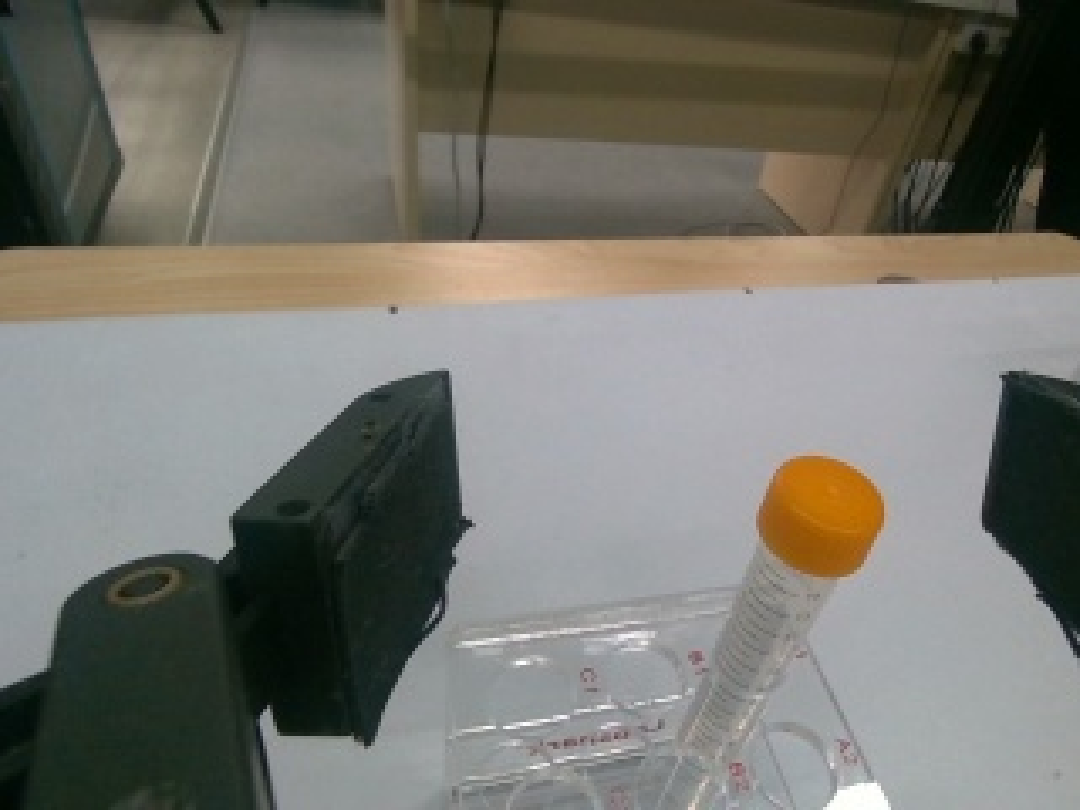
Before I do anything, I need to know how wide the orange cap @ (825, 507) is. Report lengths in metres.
The true width of the orange cap @ (825, 507) is 0.020 metres.
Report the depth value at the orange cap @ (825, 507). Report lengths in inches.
Along the camera's viewing axis, the orange cap @ (825, 507) is 5.0 inches out.
